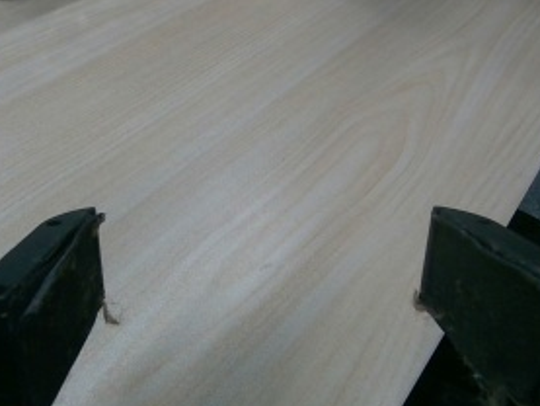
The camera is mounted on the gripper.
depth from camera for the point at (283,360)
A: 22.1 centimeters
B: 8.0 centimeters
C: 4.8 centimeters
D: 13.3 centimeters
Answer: D
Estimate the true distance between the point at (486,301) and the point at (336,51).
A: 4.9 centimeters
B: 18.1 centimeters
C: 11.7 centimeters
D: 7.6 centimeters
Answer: B
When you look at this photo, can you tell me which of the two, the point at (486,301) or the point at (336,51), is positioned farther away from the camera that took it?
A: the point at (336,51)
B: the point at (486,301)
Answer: A
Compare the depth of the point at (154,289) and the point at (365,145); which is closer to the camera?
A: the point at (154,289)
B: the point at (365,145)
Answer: A
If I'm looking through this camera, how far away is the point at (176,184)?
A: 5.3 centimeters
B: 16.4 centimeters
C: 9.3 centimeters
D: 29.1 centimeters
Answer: B
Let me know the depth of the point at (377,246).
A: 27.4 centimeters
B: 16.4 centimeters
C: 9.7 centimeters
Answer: B
